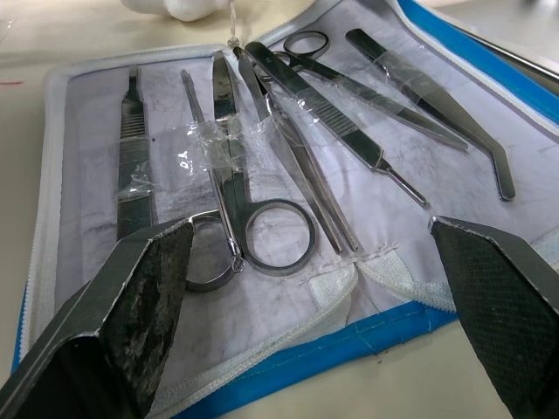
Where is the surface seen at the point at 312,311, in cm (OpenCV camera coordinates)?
(0.9, 2.8, 9.0)

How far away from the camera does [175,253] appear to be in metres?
0.086

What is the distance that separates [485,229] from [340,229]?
0.039 meters

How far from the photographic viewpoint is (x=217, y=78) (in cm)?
15.2

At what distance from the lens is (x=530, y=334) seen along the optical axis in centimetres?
6.1

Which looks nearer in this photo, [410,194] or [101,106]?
[410,194]

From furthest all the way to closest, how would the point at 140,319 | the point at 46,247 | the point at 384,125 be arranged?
1. the point at 384,125
2. the point at 46,247
3. the point at 140,319

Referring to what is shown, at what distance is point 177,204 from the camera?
0.367 feet

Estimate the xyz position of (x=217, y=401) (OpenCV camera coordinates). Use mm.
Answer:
(-14, 46, 79)

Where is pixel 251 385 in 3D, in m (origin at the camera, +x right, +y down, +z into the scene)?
(-0.006, 0.043, 0.081)

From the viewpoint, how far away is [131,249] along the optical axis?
7.0 cm

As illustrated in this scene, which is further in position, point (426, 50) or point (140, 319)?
point (426, 50)

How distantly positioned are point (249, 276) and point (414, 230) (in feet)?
0.169

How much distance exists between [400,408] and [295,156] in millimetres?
81

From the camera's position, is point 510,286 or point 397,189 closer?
point 510,286

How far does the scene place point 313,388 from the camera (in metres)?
0.084

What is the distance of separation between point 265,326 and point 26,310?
0.061m

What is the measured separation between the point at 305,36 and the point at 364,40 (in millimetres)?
31

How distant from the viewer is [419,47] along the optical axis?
0.517 feet

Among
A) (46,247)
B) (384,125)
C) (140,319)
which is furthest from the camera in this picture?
(384,125)

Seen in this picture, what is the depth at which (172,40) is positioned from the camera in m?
0.217

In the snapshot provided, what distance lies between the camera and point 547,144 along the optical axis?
118mm

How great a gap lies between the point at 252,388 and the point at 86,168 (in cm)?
9.4
